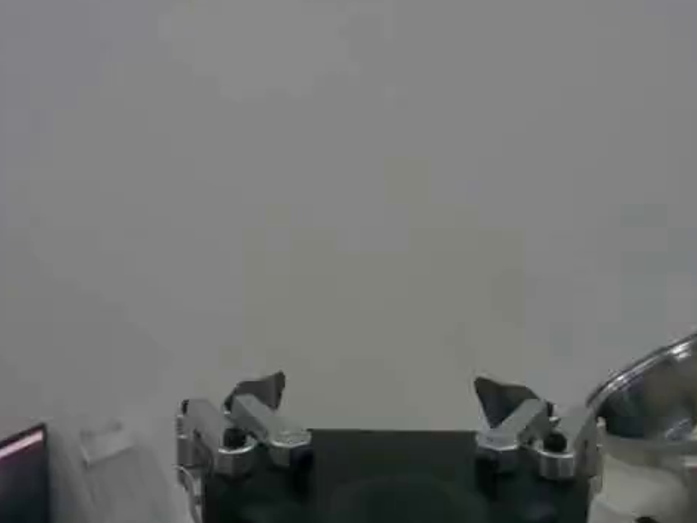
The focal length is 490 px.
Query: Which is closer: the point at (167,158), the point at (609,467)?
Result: point at (609,467)
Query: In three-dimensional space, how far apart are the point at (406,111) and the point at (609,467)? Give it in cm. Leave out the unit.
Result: 50.3
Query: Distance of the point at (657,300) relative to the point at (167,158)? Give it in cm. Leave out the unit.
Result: 72.4
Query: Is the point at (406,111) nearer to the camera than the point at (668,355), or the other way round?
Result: point at (668,355)
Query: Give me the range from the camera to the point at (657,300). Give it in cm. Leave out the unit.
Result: 66.3
